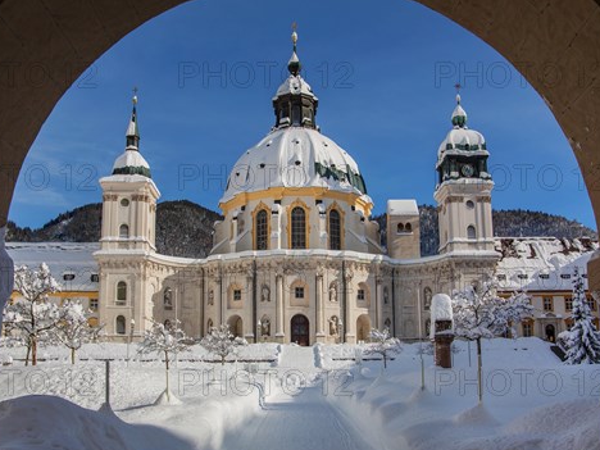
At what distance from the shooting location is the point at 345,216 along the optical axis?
7603cm

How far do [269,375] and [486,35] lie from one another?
34844 mm

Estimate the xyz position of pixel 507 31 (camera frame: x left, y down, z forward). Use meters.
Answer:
(-2.36, -2.21, 8.48)

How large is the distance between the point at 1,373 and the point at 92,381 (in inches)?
206

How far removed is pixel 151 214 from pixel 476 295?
3281cm

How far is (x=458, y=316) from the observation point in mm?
55243

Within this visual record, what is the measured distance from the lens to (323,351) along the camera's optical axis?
5857 centimetres

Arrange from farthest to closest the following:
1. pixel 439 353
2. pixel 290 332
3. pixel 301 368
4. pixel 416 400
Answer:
pixel 290 332 → pixel 301 368 → pixel 439 353 → pixel 416 400

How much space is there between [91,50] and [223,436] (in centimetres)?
1170

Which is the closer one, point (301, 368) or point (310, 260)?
point (301, 368)

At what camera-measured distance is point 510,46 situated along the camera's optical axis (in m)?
8.73

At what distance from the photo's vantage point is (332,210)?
246 feet

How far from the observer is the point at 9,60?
750 centimetres

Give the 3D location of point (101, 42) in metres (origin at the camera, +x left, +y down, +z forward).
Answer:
(2.32, -2.13, 8.74)

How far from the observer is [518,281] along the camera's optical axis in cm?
7631

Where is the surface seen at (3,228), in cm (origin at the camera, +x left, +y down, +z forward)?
(338, 4, 852)

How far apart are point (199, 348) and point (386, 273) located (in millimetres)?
21225

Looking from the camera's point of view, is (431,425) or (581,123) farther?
(431,425)

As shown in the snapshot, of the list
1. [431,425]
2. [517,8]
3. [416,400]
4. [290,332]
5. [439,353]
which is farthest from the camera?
[290,332]

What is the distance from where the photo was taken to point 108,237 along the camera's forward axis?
7011 cm

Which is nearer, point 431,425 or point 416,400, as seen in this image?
point 431,425

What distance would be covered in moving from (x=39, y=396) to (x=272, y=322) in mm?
56196

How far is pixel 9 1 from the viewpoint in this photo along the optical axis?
681 centimetres
